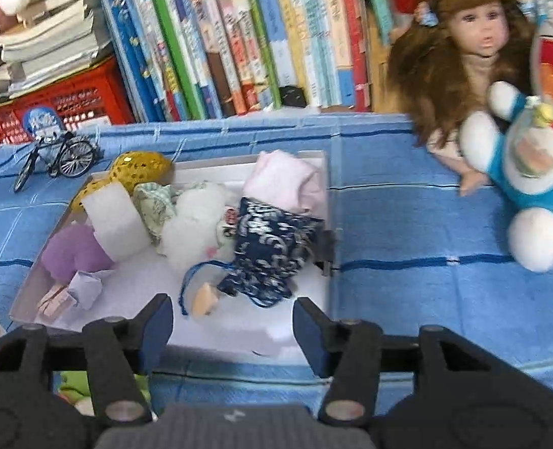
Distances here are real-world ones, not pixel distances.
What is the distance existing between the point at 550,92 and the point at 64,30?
59.0 centimetres

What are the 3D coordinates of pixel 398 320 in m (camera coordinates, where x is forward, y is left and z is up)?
(0.280, -0.097, -0.076)

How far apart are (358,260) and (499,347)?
146 mm

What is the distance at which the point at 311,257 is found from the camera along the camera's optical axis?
0.321m

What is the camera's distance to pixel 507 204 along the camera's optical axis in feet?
1.109

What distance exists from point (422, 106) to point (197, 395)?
0.375 metres

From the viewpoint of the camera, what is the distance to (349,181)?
408 millimetres

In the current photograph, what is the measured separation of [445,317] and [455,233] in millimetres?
92

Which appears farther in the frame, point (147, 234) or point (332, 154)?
point (332, 154)

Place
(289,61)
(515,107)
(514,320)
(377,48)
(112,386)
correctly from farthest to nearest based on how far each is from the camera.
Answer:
(289,61) → (377,48) → (515,107) → (514,320) → (112,386)

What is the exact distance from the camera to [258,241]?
12.28 inches

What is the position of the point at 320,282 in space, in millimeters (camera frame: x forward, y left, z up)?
(305, -36, -47)

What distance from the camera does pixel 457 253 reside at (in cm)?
31.4

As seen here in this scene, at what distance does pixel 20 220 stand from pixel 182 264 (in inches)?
12.69

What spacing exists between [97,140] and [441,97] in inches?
19.77

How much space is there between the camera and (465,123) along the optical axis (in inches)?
13.87

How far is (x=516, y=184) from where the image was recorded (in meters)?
0.290

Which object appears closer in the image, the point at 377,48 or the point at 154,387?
the point at 154,387

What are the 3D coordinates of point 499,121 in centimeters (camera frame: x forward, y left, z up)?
(34.5, -24.4, 10.8)

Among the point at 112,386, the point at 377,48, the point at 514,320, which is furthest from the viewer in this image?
the point at 377,48

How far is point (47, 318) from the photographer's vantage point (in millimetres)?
315

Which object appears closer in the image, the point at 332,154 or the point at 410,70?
the point at 410,70

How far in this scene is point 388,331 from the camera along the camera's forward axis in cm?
27.5
